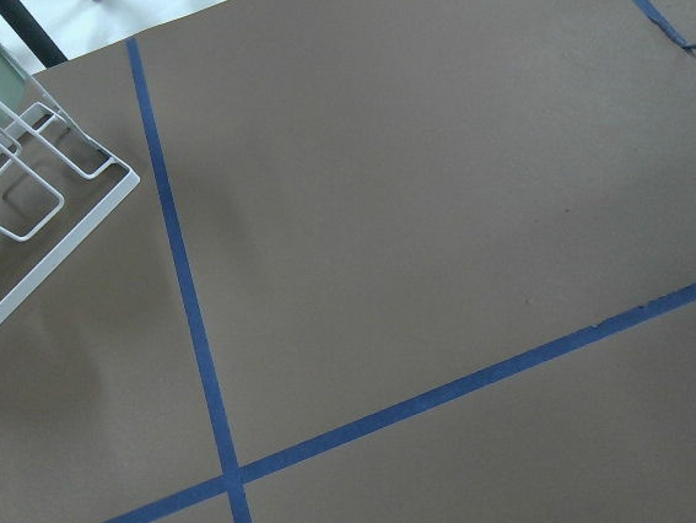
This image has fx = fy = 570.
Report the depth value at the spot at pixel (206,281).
402 millimeters
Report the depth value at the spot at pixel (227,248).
410 millimeters
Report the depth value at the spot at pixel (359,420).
344 millimeters
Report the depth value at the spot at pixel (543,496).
310 millimeters
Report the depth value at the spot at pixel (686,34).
421 millimeters
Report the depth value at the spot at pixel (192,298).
398 millimeters
